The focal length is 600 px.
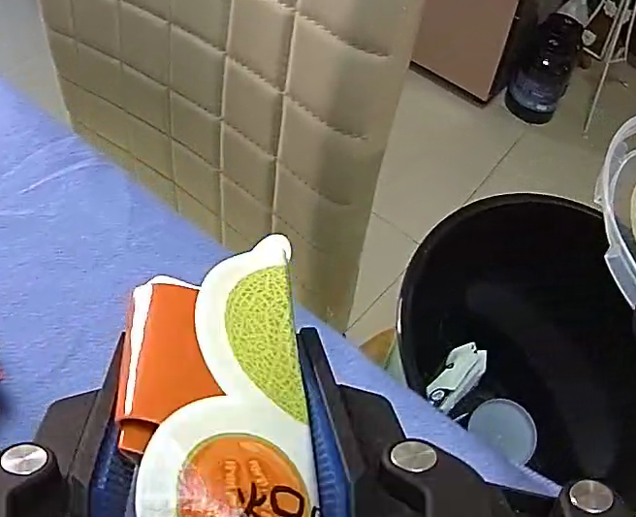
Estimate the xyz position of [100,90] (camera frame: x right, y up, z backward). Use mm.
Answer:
(-216, 168, -552)

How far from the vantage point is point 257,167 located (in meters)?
0.468

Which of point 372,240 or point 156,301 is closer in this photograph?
point 156,301

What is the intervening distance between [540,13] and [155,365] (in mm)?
1699

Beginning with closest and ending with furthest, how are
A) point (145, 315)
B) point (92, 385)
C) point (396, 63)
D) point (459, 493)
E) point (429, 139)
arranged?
point (459, 493) → point (145, 315) → point (92, 385) → point (396, 63) → point (429, 139)

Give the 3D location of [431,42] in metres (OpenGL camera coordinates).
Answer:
(0.321, 0.569, -1.512)

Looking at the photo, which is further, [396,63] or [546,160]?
[546,160]

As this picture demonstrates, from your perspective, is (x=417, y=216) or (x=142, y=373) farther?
(x=417, y=216)

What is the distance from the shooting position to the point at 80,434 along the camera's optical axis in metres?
0.084

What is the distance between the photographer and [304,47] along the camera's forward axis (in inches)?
14.13

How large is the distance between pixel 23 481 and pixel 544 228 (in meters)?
0.389

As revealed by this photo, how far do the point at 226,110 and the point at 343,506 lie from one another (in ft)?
1.341

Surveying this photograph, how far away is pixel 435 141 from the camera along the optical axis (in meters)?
1.449

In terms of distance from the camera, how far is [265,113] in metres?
0.423

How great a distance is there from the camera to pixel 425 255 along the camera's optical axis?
0.346 meters

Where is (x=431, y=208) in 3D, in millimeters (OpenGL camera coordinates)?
(257, 109, -1317)

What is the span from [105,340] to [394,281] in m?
0.996

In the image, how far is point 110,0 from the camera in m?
0.456

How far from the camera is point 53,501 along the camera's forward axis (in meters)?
0.072

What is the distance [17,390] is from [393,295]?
3.294 ft

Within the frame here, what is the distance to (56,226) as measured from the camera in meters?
0.243

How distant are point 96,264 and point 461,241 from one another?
0.771 ft

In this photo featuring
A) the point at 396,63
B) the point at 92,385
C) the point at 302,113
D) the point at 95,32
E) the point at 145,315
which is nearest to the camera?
the point at 145,315
